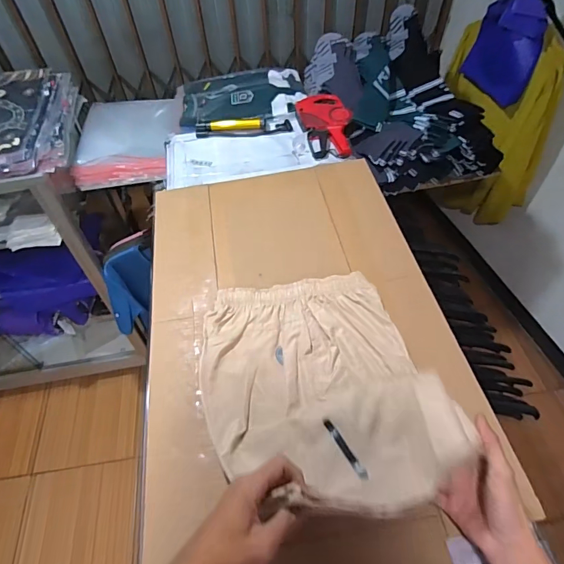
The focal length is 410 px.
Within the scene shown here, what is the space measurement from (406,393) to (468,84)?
4.615ft

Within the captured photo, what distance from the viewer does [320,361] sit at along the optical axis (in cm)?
66.3

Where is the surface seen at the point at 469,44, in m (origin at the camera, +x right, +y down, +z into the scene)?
(0.656, -0.845, 1.422)

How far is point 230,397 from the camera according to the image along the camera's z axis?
0.634 m

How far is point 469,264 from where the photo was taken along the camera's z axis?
6.178ft

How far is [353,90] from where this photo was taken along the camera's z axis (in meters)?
1.075

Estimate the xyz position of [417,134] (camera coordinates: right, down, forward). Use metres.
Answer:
(0.315, -0.349, 0.952)

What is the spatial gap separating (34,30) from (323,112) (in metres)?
1.618

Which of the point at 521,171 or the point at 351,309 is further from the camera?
the point at 521,171

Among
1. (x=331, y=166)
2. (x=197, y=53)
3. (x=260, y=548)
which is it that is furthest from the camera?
(x=197, y=53)

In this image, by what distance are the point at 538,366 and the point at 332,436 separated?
4.880 ft

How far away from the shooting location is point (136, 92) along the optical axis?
6.562ft

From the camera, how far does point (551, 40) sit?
1.219m

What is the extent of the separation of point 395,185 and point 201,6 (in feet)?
4.598

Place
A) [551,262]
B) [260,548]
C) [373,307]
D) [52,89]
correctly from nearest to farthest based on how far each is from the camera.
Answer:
1. [260,548]
2. [373,307]
3. [52,89]
4. [551,262]

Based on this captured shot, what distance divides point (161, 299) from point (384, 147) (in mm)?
618

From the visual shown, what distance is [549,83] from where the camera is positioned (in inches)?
49.14

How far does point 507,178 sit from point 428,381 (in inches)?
49.43

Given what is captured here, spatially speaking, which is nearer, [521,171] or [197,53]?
[521,171]

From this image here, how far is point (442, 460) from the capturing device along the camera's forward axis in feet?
1.461

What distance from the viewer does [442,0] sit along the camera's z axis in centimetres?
186.9

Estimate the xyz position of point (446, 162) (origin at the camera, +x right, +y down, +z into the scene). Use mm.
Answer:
(429, -320, 1075)
